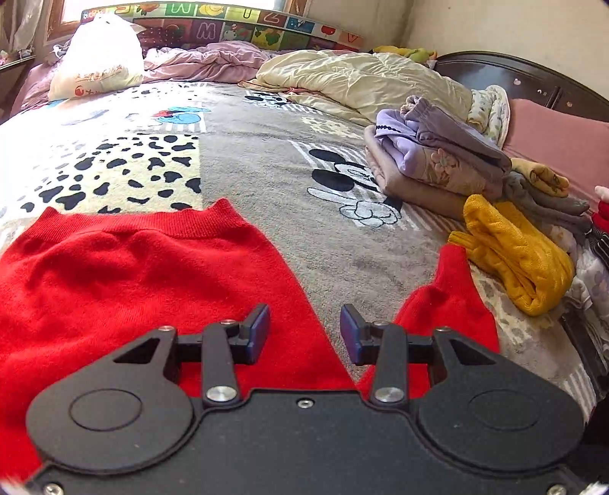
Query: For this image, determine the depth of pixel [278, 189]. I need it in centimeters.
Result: 37.3 cm
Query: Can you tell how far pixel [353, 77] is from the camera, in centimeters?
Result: 80.8 cm
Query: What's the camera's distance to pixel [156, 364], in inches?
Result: 2.6 in
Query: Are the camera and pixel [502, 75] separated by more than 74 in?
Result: no
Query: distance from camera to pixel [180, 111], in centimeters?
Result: 57.6 cm
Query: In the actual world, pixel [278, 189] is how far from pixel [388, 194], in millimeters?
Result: 180 mm
